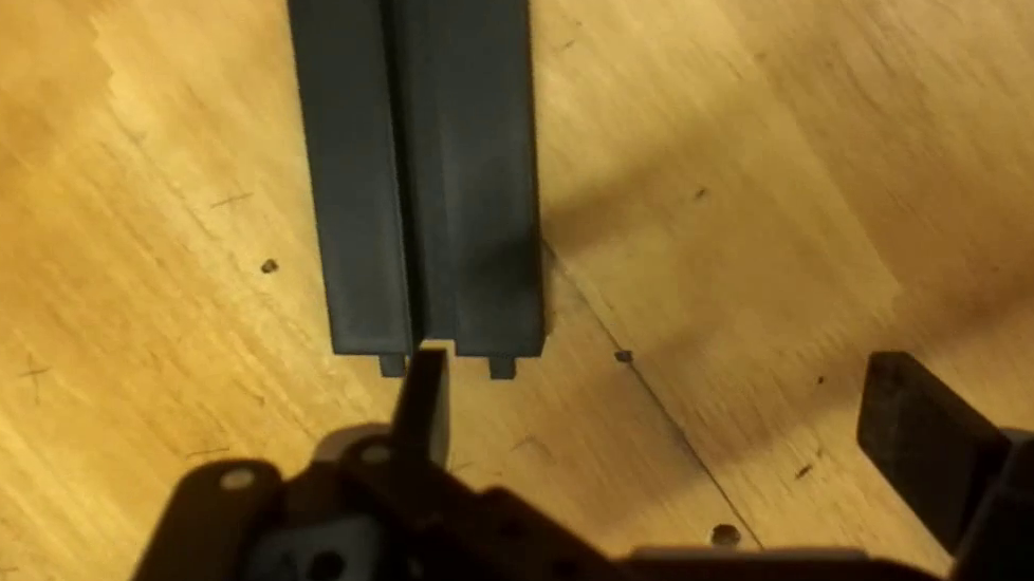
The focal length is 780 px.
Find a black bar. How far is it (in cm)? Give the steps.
Pixel: (424, 117)
Opposite edges: (304, 137), (534, 124)
Span in the image = sqrt((534 - 304)**2 + (137 - 124)**2) = 230 px
Real span ~ 6.3 cm
Distance from the camera = focal length * real span / span in the image = 780 * 6.3 / 230 = 21.4 cm
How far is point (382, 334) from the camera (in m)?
0.225
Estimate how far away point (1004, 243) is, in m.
0.208
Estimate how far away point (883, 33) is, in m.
0.198
